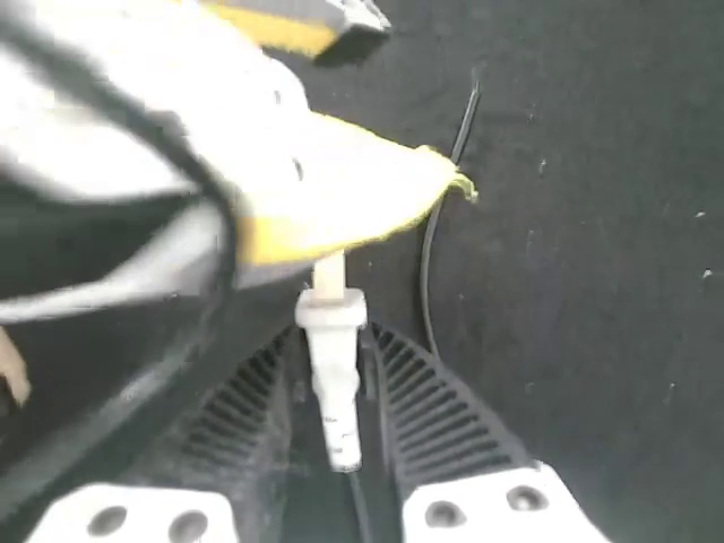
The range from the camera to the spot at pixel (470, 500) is 0.075 metres.
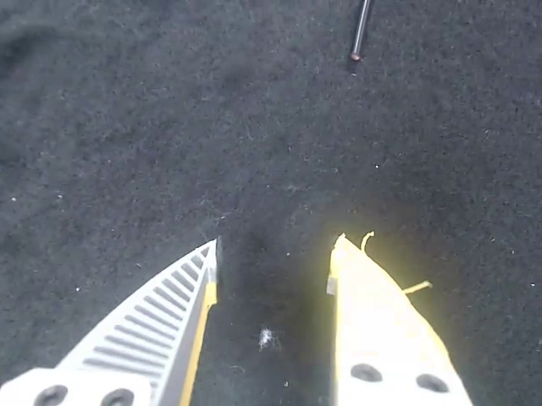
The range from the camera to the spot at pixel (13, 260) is 0.138 metres.
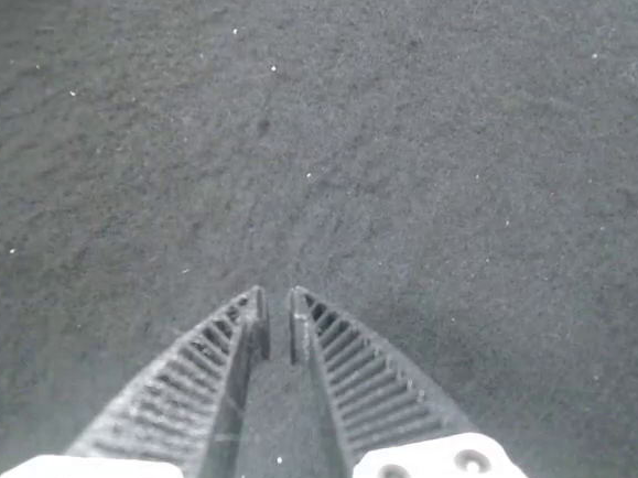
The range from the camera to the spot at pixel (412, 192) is 0.176 metres.
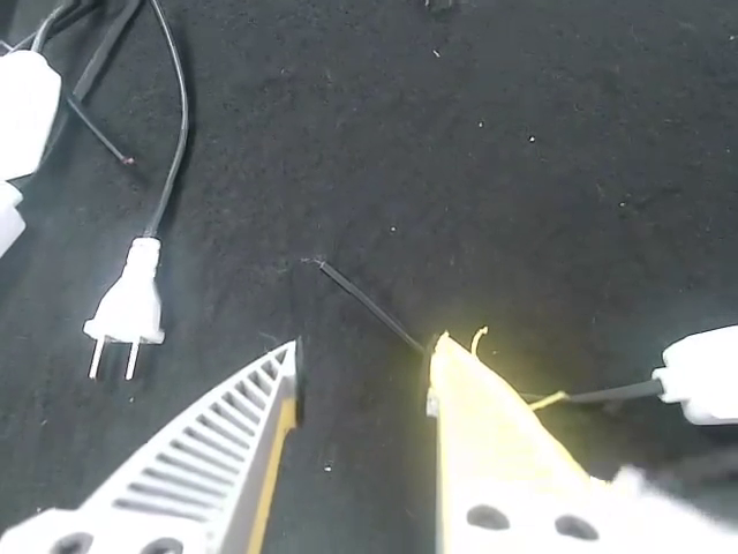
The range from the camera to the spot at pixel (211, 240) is 0.210 metres.
